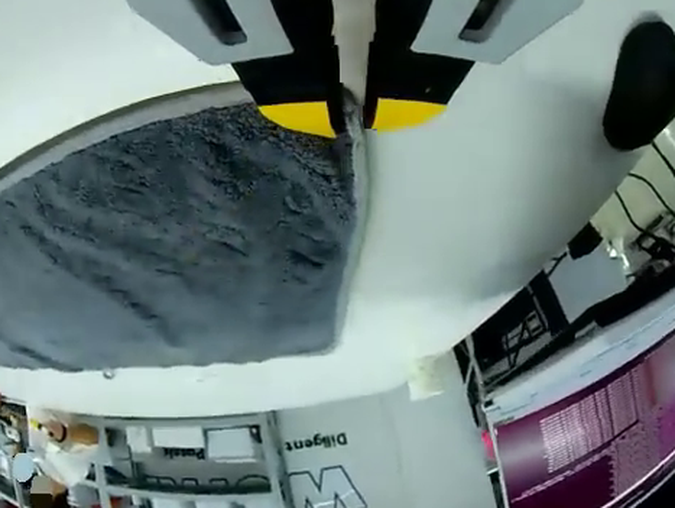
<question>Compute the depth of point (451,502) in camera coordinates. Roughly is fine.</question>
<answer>70 inches</answer>
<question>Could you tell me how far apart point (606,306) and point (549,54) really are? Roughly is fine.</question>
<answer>5 inches</answer>
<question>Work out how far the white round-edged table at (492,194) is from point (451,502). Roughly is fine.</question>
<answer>109 inches</answer>
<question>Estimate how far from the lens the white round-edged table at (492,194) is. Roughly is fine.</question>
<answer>7 inches</answer>
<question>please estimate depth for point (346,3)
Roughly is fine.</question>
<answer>3 inches</answer>
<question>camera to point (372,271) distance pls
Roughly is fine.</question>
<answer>10 inches</answer>
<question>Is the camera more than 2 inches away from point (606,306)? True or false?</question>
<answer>True</answer>
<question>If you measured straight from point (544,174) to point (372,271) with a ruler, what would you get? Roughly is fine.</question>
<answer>6 inches</answer>
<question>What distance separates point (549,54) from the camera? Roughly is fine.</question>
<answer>4 inches</answer>
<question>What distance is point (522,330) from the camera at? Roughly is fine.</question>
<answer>75 inches</answer>
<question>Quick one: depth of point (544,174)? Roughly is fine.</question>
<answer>7 inches</answer>
